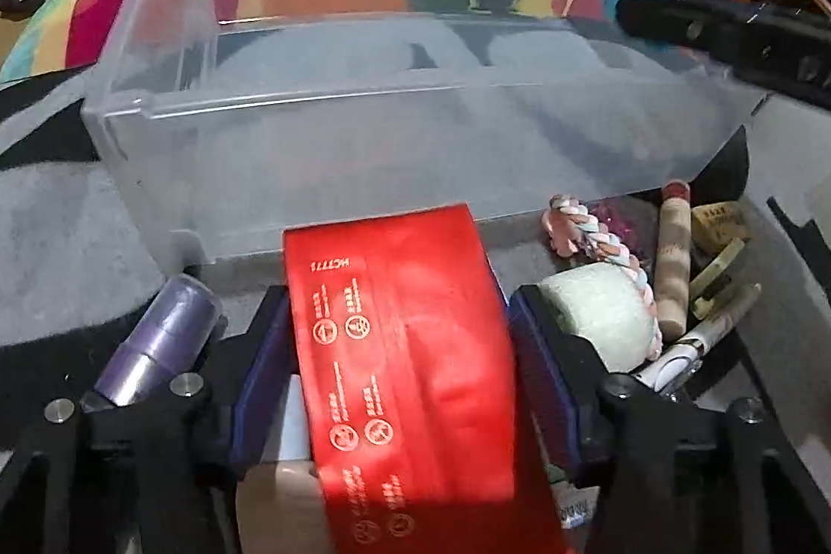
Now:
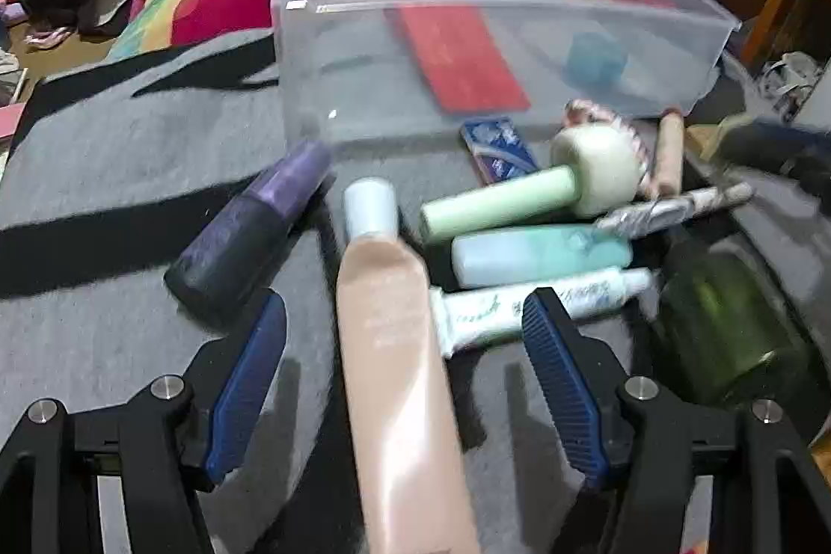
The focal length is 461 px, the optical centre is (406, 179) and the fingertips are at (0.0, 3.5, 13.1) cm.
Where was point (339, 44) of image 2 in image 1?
[206, 141]
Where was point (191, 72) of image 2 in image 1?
[49, 134]
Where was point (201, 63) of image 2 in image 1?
[63, 117]
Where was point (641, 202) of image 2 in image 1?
[647, 366]
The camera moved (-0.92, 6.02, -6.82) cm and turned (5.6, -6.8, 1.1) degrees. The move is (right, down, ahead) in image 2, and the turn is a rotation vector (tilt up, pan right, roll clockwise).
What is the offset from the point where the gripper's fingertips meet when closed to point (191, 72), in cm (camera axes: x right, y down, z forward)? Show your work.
Same point in image 1: (49, 134)
Lens distortion: large, but it has little effect on this depth
Without the rotation = (49, 134) rotated by (-5.6, 6.8, -1.1) degrees = (130, 187)
Disparity in y = 187 - 72 = 115 px
Pixels from centre = 187 - 179 = 8 px
Depth = (focal length * move down - pixels from centre * move ahead) / disparity = (461 * 6.02 - 8 * (-6.82)) / 115 = (2775.22 - (-54.56)) / 115 = 2829.78 / 115 = 24.6 cm
Right of the camera ~ -12.7 cm
Down from the camera ~ -6.3 cm
From the fingertips = (right, down, depth) - fingertips = (-12.7, -6.3, 24.6) - (0.0, 3.5, 13.1) = (-12.7, -9.8, 11.5) cm
Between the fingers? no
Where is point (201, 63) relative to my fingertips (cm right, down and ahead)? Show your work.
Same point in image 1: (63, 117)
Lens distortion: large, but it has little effect on this depth
Without the rotation = (63, 117) rotated by (-5.6, 6.8, -1.1) degrees = (143, 171)
Disparity in y = 171 - 63 = 108 px
Pixels from centre = 171 - 179 = -8 px
Depth = (focal length * move down - pixels from centre * move ahead) / disparity = (461 * 6.02 - (-8) * (-6.82)) / 108 = (2775.22 - 54.56) / 108 = 2720.66 / 108 = 25.2 cm
Right of the camera ~ -12.4 cm
Down from the camera ~ -7.0 cm
From the fingertips = (right, down, depth) - fingertips = (-12.4, -7.0, 25.2) - (0.0, 3.5, 13.1) = (-12.4, -10.5, 12.1) cm
Between the fingers? no
